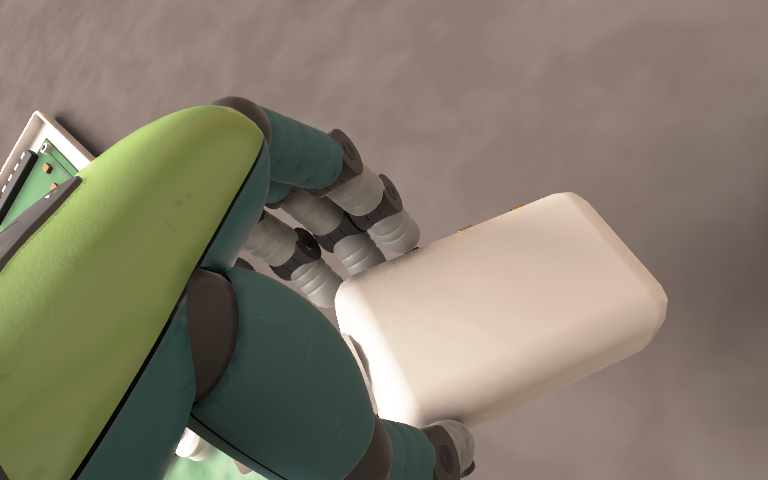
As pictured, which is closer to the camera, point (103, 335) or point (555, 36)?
point (103, 335)

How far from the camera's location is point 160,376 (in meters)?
0.08

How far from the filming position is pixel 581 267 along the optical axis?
197 millimetres

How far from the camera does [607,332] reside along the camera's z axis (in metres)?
0.19

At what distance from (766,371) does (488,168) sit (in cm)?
16.4

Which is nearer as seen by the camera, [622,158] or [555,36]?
[622,158]

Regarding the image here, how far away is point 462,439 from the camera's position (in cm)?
16.7

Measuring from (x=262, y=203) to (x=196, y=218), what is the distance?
0.02m

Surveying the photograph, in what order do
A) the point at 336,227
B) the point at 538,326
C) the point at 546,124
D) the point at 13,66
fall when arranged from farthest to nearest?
the point at 13,66, the point at 546,124, the point at 336,227, the point at 538,326

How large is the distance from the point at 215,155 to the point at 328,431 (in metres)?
0.06

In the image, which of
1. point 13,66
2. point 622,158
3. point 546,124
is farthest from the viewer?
point 13,66

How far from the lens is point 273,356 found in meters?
0.10

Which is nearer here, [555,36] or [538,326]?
[538,326]

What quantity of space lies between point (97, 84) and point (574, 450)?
60.8 cm

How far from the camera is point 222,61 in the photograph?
52.8cm

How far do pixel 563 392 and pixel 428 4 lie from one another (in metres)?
0.27

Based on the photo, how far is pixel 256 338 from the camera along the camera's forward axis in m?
0.10

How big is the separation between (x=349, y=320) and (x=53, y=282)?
0.394ft

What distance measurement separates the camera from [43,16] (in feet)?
2.65

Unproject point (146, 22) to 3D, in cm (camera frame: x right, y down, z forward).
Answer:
(-24.7, -22.6, 63.2)

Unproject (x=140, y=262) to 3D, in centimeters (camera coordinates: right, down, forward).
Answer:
(-3.6, 0.3, 8.9)

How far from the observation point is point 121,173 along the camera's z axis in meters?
0.10

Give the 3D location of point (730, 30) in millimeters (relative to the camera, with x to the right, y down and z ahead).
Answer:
(163, -99, 286)
